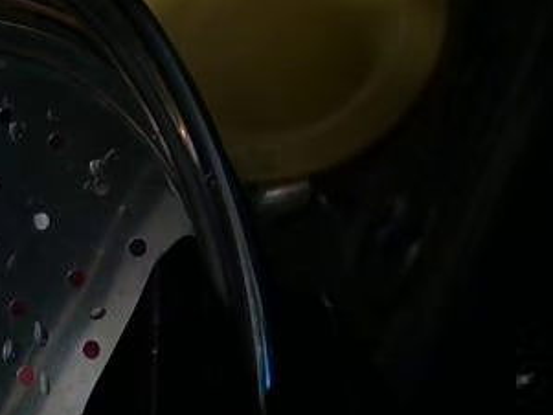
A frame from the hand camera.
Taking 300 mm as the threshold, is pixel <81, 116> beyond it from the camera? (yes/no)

No

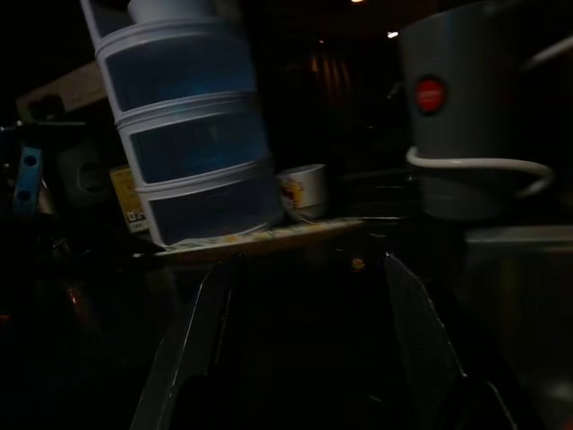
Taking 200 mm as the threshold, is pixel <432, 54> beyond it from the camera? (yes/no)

Yes

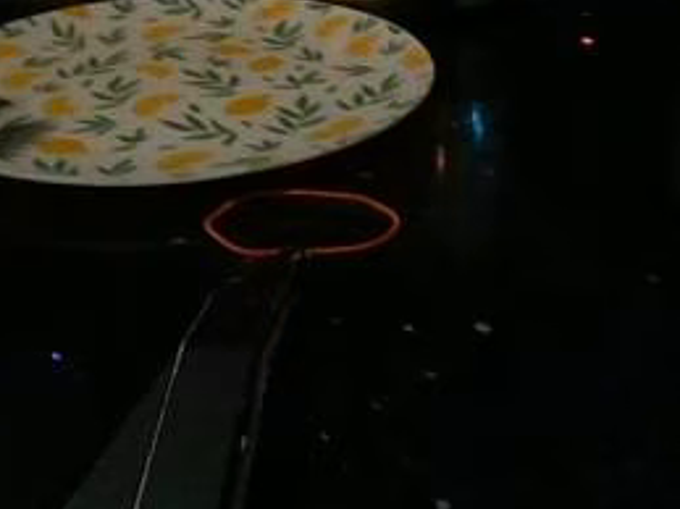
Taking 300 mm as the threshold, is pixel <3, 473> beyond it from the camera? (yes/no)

No

